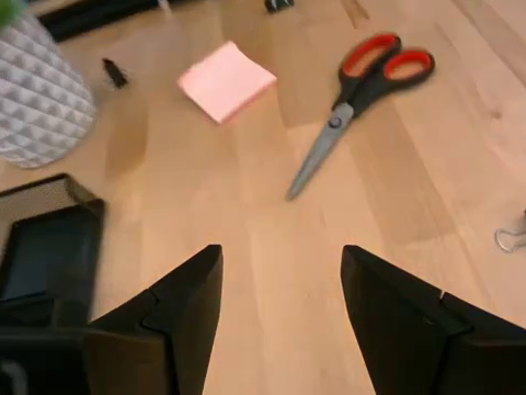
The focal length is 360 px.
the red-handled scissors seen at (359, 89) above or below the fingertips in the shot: above
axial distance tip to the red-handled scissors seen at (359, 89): 22.9cm
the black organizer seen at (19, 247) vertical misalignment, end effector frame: down by 9.8cm
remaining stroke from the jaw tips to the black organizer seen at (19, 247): 19.9cm
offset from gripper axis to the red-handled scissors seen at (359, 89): right by 9.2cm / up by 4.2cm
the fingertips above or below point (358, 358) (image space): above
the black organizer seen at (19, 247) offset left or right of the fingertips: left by 22.1cm
